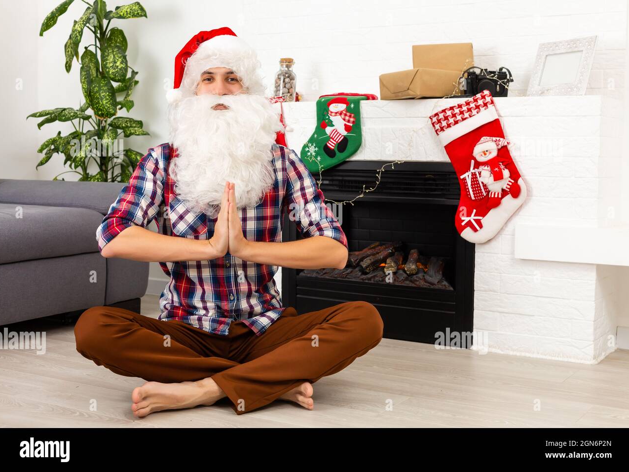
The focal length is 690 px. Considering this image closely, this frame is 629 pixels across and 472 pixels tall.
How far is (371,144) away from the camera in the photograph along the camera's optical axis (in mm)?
2871

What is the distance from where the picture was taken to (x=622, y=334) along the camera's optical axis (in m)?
2.75

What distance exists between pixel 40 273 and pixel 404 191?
1464mm

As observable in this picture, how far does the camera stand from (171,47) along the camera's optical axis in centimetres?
374

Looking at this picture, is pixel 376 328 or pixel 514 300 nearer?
pixel 376 328

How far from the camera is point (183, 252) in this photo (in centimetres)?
176

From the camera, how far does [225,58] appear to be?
198 cm

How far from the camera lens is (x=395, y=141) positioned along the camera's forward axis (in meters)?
2.82

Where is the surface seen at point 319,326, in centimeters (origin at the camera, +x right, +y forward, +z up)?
(1, 184, -24)

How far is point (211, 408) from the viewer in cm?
189

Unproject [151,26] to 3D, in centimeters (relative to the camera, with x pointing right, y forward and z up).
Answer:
(-90, 379, 115)

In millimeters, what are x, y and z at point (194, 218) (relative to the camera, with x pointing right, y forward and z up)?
(-335, 1930, 48)

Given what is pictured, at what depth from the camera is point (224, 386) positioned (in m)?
1.80

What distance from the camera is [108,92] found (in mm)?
3625

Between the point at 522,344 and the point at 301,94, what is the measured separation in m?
1.52

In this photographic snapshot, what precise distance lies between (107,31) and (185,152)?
2235 millimetres

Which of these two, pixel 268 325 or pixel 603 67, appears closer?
pixel 268 325

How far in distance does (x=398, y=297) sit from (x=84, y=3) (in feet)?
8.41
